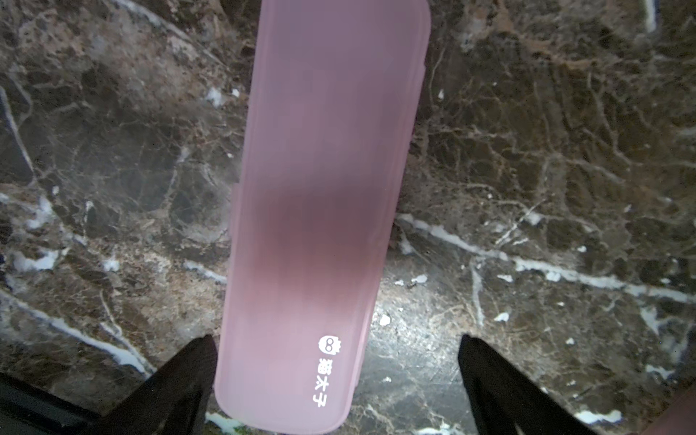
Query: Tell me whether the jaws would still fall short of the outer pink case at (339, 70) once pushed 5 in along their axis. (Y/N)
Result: N
